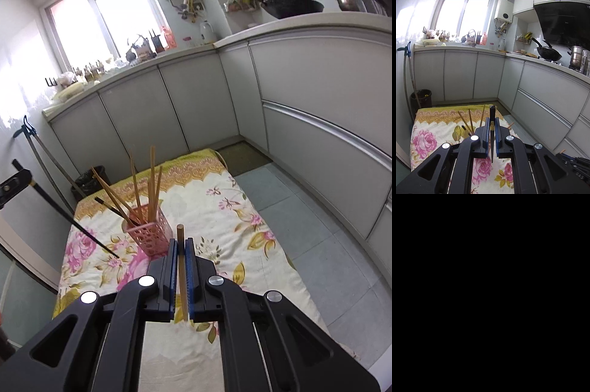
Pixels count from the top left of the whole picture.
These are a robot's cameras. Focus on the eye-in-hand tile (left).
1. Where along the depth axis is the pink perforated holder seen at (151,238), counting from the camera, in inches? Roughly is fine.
Somewhere near 15 inches.
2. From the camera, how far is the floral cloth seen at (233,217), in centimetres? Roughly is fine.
Close to 44 centimetres.
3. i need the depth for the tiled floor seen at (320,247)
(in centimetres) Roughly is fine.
Roughly 59 centimetres from the viewpoint.
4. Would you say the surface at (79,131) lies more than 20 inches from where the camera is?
Yes
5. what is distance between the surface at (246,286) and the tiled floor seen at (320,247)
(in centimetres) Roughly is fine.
About 50 centimetres apart.
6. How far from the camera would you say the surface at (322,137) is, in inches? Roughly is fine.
The depth is 21 inches.
